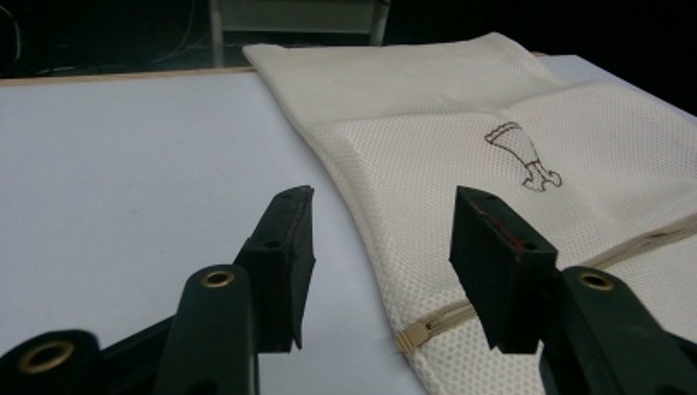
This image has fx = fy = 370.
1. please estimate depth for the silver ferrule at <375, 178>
I can't spot any silver ferrule.
2. distance camera the bag at <500, 119>
About 0.336 m from the camera.
3. How far does the camera sit from the spot at <402, 193>?
About 0.264 m from the camera.
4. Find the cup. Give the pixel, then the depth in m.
I don't see any cup in this image.
